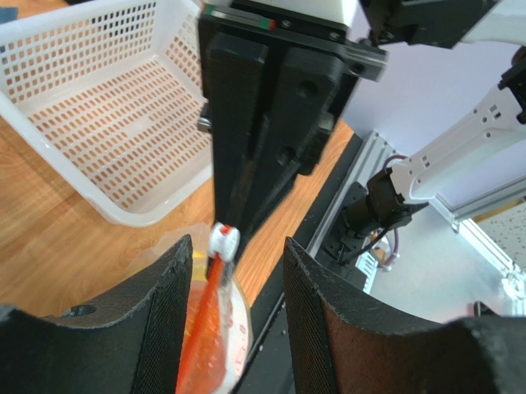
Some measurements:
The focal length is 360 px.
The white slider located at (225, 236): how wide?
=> roughly 0.6 inches
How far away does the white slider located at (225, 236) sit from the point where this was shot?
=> roughly 6.8 inches
